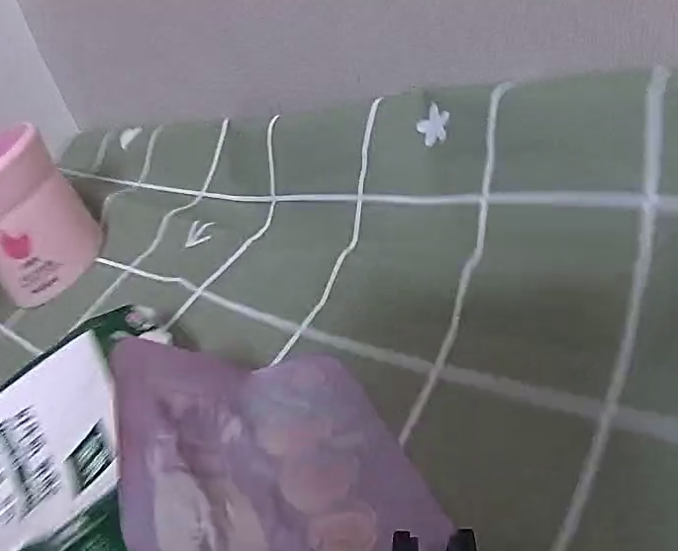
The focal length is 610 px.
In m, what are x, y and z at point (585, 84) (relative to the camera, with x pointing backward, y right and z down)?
(-0.139, 0.058, -0.050)

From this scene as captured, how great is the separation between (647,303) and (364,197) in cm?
9.9

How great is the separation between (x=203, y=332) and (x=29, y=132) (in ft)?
0.462

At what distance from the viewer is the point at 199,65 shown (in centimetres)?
25.2

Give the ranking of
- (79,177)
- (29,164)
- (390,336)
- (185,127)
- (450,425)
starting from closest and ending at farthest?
(450,425), (390,336), (29,164), (185,127), (79,177)

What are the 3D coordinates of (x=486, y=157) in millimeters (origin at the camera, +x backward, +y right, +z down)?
(-157, 38, -32)

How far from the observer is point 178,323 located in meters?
0.196

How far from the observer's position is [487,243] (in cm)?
14.8

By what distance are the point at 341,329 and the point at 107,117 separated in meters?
0.234

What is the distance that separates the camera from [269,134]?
0.763 ft

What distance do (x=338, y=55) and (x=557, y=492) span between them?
159 mm

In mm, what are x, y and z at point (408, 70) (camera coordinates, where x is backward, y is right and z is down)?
(-191, 20, -67)

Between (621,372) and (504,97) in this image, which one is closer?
(621,372)

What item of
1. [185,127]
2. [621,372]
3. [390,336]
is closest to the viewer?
[621,372]

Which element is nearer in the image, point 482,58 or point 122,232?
point 482,58

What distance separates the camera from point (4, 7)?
0.982 ft

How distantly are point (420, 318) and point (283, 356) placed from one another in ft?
0.137

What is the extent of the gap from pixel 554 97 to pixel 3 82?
318 millimetres

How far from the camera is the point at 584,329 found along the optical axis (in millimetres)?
120

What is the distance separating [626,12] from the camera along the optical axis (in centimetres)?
13.4

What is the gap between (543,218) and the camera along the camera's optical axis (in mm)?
137

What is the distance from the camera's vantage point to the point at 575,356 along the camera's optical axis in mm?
120

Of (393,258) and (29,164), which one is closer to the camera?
(393,258)
